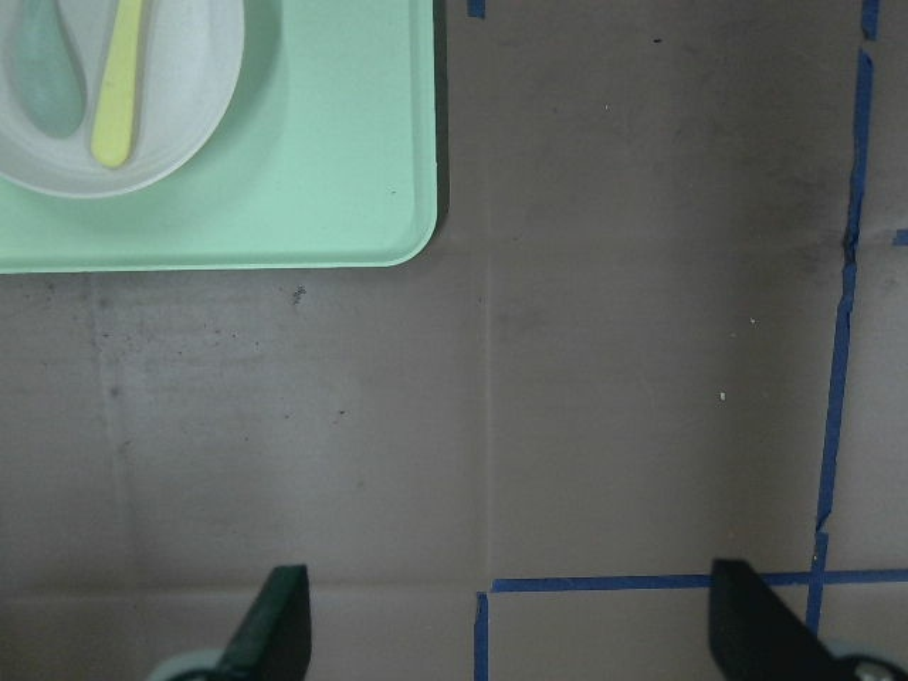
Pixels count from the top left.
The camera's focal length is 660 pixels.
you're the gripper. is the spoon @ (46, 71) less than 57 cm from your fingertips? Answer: yes
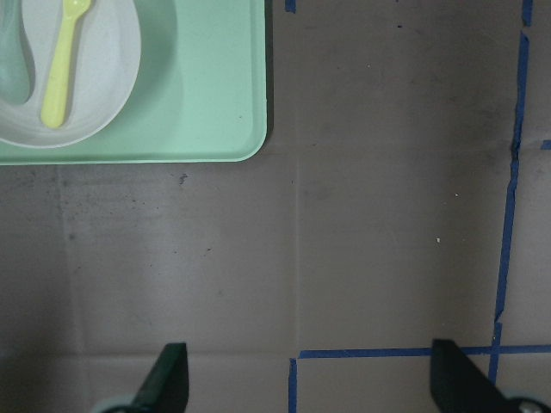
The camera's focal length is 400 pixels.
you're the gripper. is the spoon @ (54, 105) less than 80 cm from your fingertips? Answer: yes
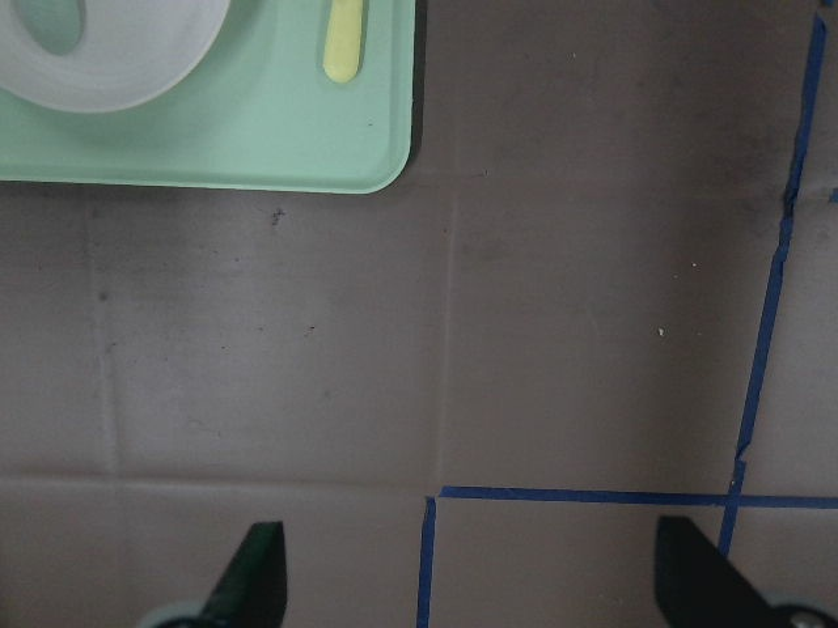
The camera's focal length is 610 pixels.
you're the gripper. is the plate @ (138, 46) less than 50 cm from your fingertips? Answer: yes
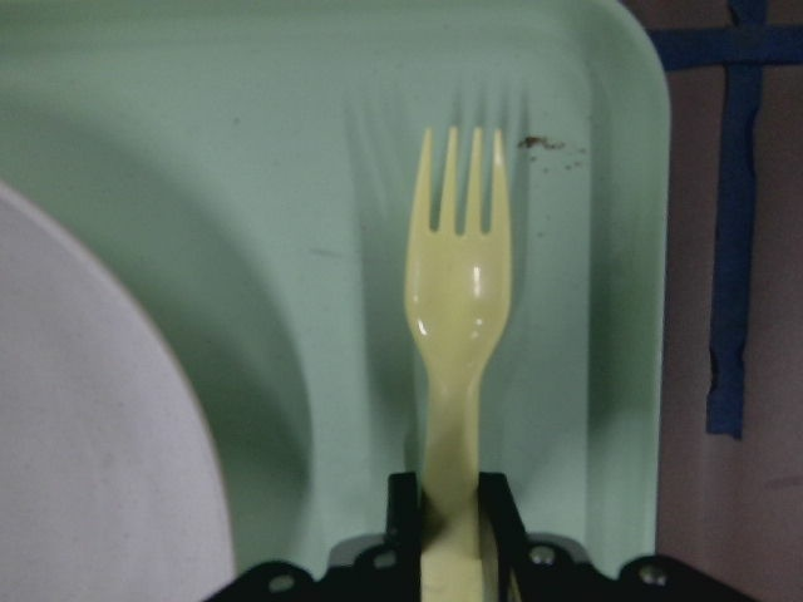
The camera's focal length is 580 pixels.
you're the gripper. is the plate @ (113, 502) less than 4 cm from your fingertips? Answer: no
